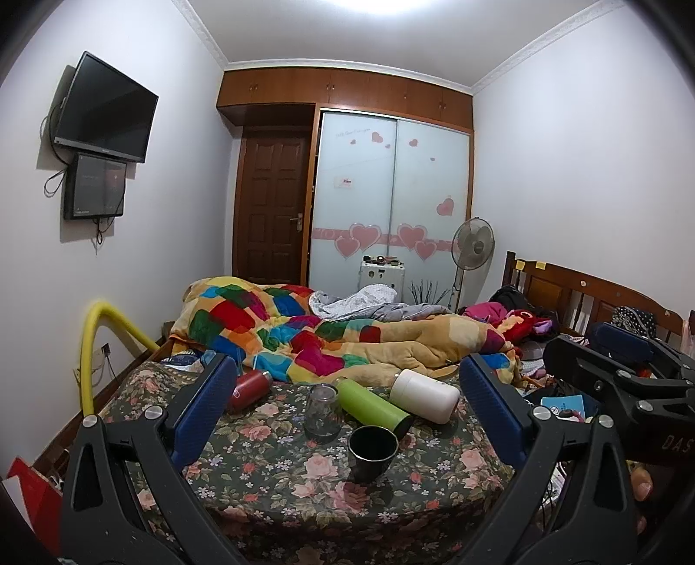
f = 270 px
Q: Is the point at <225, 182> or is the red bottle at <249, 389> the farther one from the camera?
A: point at <225, 182>
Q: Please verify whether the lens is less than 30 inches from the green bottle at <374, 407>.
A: Yes.
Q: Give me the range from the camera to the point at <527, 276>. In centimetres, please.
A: 143.4
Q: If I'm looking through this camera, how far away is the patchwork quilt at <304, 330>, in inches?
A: 39.4
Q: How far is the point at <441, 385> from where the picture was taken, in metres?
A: 0.470
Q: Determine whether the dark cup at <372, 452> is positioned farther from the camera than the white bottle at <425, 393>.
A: No.
